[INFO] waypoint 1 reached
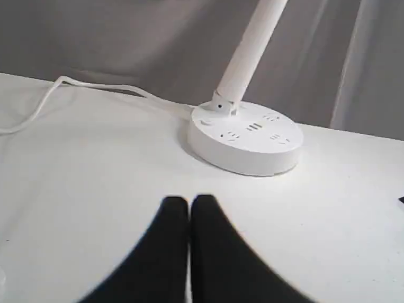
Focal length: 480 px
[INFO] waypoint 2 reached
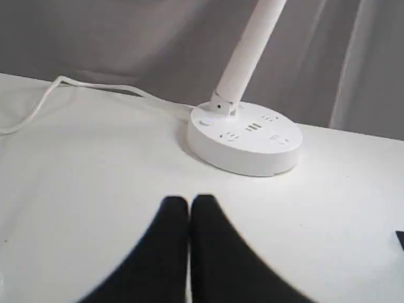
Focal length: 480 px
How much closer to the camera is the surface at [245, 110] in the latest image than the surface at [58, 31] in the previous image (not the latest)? 0.82 m
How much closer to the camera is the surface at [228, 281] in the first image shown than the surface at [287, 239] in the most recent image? 0.40 m
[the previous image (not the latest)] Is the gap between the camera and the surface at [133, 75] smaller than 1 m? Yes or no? no
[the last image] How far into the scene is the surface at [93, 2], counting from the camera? ~1.45 m
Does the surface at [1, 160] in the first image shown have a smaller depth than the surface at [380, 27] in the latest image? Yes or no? yes
